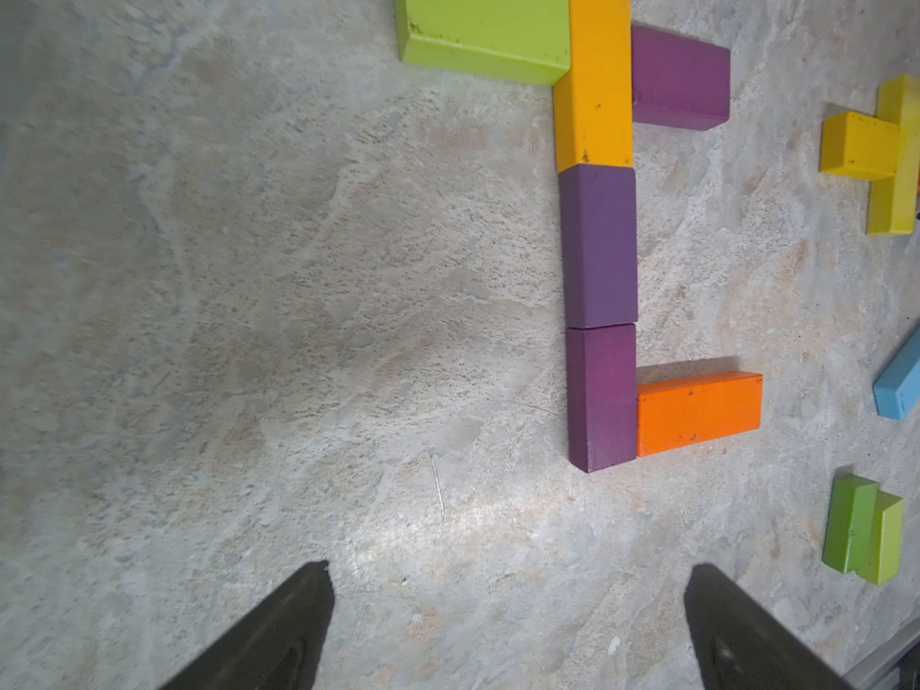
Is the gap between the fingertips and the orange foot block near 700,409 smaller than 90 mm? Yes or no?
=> no
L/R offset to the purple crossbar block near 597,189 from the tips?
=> right 33 mm
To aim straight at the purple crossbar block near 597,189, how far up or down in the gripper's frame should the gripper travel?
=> up 71 mm
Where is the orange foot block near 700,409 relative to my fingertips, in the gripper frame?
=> right 92 mm, down 23 mm and forward 99 mm
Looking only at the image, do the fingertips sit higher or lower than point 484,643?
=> higher
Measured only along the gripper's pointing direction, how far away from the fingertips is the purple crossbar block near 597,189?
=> approximately 104 mm
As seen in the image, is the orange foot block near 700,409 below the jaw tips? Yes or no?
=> no
